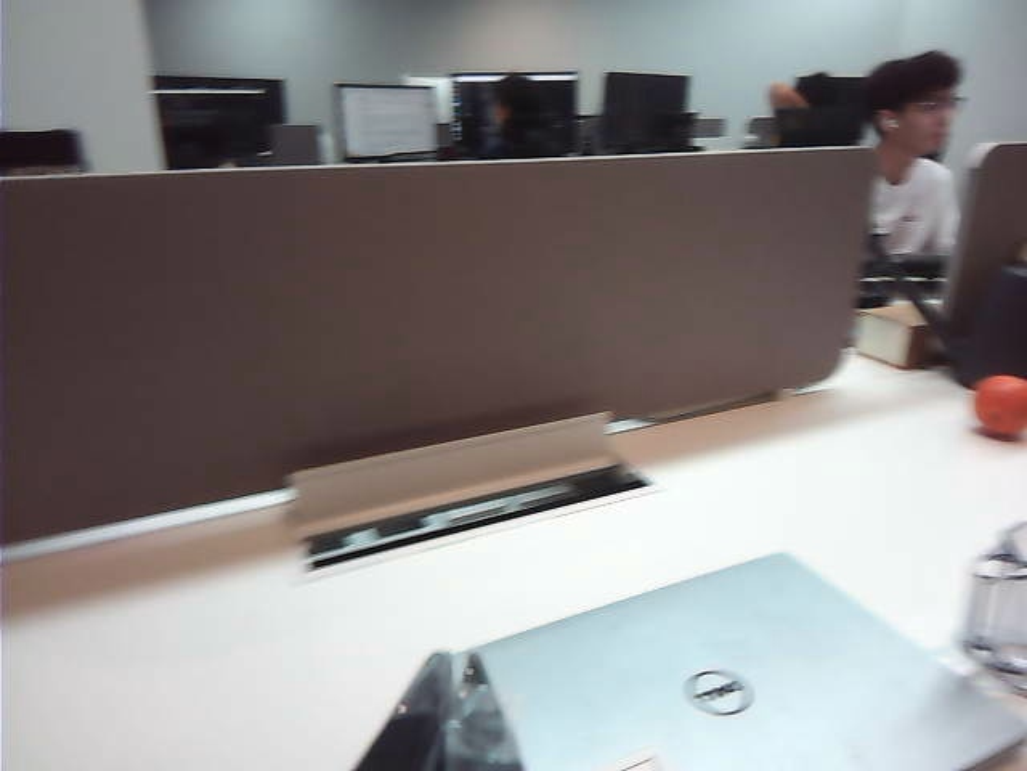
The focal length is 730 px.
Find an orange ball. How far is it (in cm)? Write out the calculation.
Location: (1000, 403)
Edge pixels: (999, 376), (999, 439)
Apparent size = 439 - 376 = 63 px
Physical size ~ 8.3 cm
Distance = focal length * physical size / apparent size = 730 * 8.3 / 63 = 96.2 cm
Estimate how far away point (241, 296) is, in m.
0.690
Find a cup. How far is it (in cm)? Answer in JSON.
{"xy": [1003, 620], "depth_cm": 51.8}
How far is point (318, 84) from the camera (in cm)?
520.0
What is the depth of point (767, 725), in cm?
46.8
